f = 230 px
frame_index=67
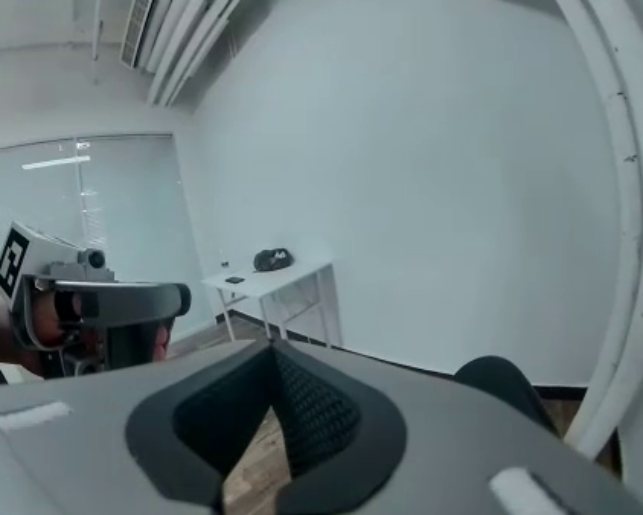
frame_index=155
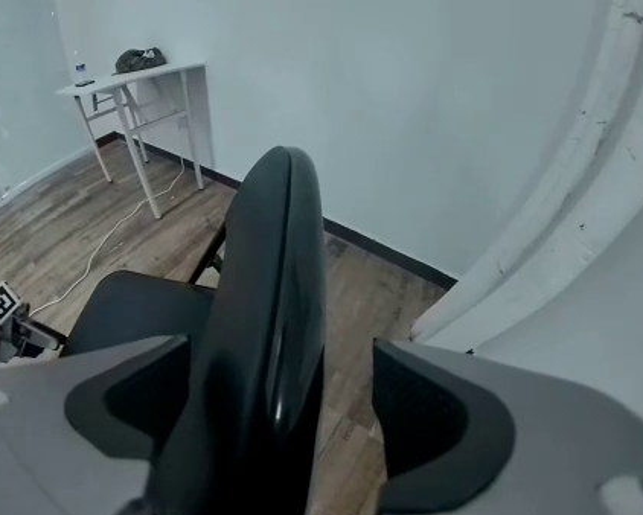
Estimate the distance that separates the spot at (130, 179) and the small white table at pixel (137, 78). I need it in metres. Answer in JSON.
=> {"value_m": 1.08}
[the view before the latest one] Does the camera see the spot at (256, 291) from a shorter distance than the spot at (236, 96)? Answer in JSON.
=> {"value": true}
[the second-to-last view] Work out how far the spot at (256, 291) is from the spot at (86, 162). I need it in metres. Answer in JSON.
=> {"value_m": 2.34}
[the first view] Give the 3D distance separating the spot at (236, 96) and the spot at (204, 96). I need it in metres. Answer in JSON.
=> {"value_m": 0.70}
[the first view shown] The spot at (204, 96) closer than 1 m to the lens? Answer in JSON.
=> {"value": false}
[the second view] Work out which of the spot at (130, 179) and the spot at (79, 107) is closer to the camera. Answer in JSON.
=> {"value": "spot at (79, 107)"}
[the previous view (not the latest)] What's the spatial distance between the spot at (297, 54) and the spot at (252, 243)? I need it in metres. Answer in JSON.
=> {"value_m": 1.65}
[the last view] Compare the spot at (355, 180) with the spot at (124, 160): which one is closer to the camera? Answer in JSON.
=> {"value": "spot at (355, 180)"}
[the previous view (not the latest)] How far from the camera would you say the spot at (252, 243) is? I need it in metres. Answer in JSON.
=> {"value_m": 2.14}
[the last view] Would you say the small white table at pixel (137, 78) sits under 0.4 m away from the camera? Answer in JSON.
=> {"value": false}
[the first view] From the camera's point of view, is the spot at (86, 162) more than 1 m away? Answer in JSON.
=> {"value": true}
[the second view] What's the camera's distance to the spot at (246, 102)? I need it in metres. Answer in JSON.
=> {"value_m": 0.94}
